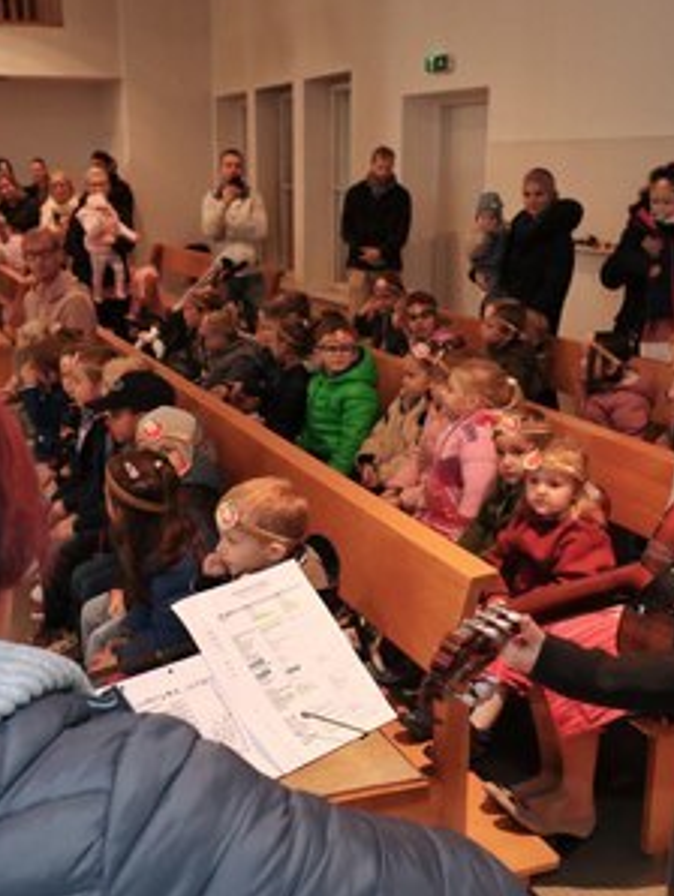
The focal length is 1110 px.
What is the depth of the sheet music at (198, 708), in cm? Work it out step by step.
Endpoints: (120, 690), (283, 771)
True size ~ 30.9 cm
Size in the image = sqrt((283 - 120)**2 + (771 - 690)**2) = 182 px
Depth = focal length * true size / size in the image = 1110 * 30.9 / 182 = 188.5 cm
